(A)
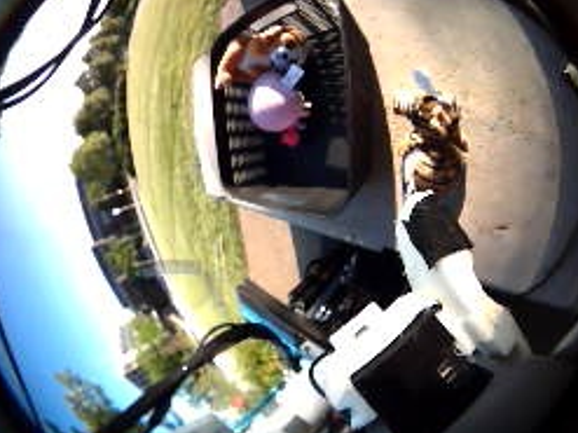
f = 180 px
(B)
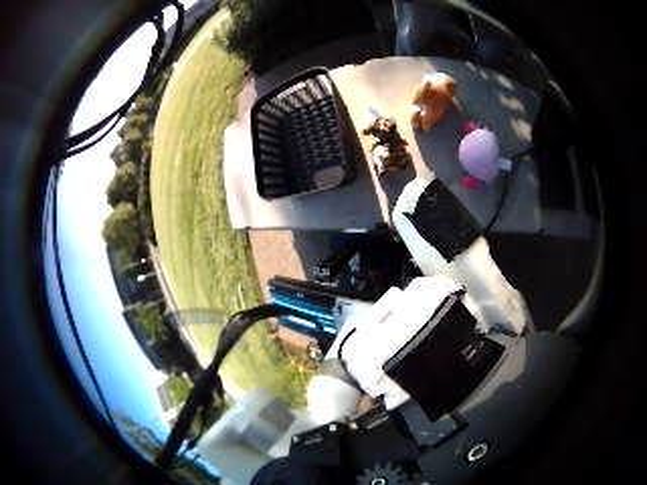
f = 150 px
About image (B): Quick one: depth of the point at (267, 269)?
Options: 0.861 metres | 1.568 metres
1.568 metres
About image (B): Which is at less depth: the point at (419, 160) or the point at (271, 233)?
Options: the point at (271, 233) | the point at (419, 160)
the point at (419, 160)
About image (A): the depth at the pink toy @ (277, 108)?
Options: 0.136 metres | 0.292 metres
0.292 metres
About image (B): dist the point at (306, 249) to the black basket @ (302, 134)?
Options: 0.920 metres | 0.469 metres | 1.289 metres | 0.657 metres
0.920 metres
